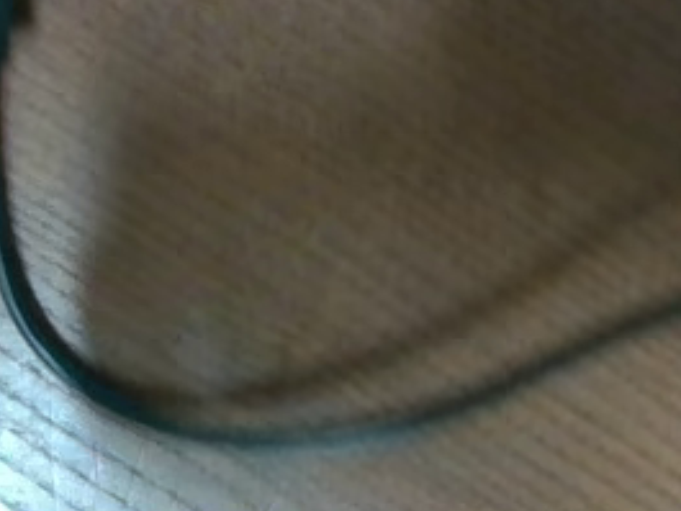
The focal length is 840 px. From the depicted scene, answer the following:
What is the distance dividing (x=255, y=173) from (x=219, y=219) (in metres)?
0.01

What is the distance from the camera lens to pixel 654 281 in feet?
0.59

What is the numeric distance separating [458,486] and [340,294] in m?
0.05

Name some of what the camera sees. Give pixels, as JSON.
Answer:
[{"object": "cord", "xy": [124, 401]}]

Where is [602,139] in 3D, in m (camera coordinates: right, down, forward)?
(0.050, -0.022, 0.178)

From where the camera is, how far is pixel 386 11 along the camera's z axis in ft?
0.56

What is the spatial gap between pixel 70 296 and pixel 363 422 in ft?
0.21

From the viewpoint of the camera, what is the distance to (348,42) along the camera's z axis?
17.0cm

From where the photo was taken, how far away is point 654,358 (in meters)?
0.18

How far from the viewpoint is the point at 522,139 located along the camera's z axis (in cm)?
17.6

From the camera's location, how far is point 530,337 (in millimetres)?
178

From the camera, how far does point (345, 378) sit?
0.17 meters

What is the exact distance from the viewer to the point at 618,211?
0.18 metres

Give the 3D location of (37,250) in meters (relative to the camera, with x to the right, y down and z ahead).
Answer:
(-0.062, -0.001, 0.163)

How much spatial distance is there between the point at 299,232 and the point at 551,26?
63mm
